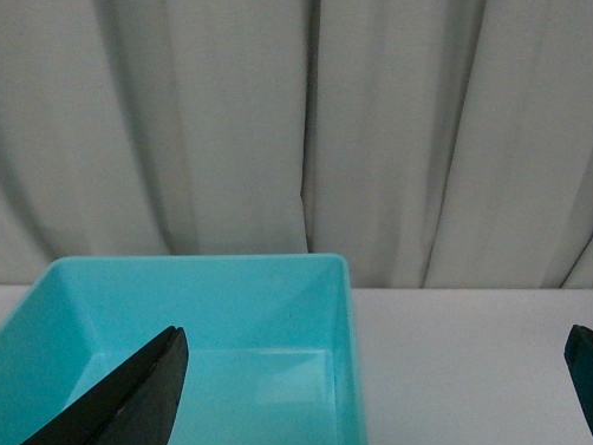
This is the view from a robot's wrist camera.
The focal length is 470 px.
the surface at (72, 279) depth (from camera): 40 cm
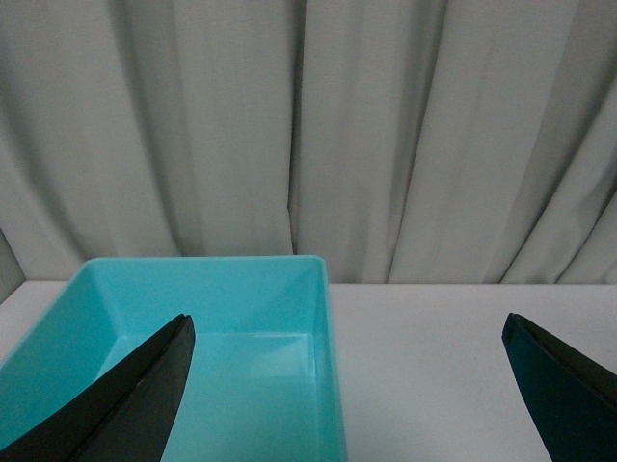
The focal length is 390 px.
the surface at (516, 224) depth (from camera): 47 cm
